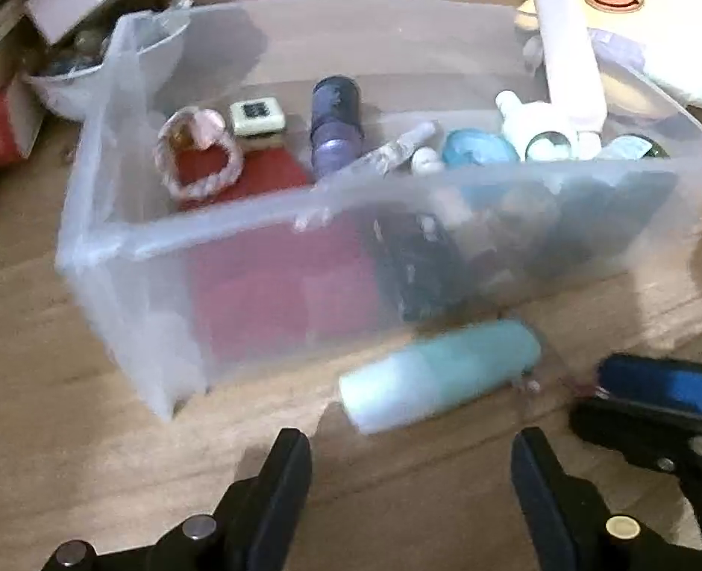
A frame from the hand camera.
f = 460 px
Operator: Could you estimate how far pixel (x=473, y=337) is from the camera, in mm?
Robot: 152 mm.
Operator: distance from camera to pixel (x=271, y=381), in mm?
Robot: 151 mm.
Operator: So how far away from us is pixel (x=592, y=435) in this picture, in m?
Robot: 0.134 m.
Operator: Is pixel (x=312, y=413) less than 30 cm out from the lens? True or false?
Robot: True.
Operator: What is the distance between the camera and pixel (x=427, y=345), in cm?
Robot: 14.9 cm.
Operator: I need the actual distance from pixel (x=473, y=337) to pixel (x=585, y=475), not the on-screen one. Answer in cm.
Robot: 6.4 cm.
